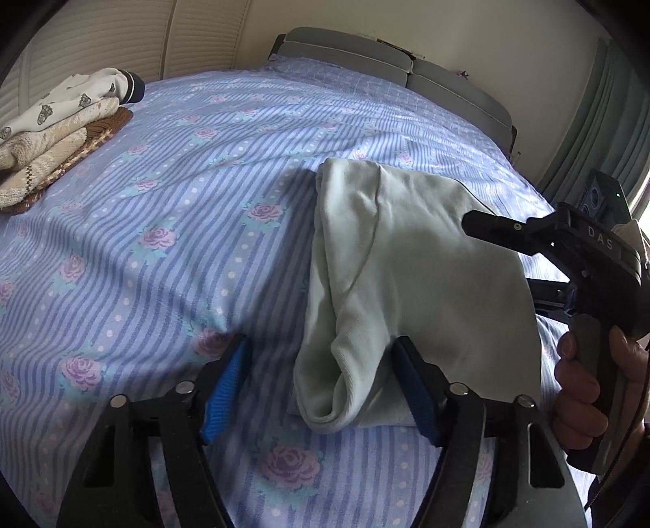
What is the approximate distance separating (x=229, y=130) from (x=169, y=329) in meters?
0.210

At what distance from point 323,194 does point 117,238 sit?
0.129m

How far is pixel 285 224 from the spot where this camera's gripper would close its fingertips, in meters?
0.072

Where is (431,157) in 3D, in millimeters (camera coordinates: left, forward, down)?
(-159, 306, -171)

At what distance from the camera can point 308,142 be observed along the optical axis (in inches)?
8.78

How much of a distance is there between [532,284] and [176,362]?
9.63 inches

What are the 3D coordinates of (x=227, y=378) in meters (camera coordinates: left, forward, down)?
(0.033, 0.077, 0.036)

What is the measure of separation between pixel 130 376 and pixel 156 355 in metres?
0.016

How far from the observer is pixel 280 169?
0.595 feet

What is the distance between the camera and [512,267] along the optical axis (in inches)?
5.69

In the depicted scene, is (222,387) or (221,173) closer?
(222,387)

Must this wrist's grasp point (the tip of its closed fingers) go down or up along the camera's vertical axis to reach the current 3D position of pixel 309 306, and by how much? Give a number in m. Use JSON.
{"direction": "up", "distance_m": 0.021}

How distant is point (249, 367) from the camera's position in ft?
0.311

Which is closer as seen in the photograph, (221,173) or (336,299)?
(336,299)

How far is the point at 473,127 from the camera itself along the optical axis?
1.095 m

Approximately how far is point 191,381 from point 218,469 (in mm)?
37

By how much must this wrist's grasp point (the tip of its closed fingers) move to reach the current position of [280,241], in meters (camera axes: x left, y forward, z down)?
(0.023, 0.009, -0.054)

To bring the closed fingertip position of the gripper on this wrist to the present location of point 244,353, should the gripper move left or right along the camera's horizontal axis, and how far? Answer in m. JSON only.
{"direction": "left", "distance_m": 0.030}

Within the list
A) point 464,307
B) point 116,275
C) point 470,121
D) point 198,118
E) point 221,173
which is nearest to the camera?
point 116,275

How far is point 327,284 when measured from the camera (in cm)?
11.8

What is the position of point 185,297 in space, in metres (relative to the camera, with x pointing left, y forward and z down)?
(0.062, 0.102, 0.010)

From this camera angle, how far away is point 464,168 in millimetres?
327

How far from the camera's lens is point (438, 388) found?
7.0 centimetres

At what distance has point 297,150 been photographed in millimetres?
210

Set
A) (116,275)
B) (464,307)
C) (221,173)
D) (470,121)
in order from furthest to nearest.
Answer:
(470,121) → (221,173) → (464,307) → (116,275)

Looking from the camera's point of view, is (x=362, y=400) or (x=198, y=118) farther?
(x=198, y=118)
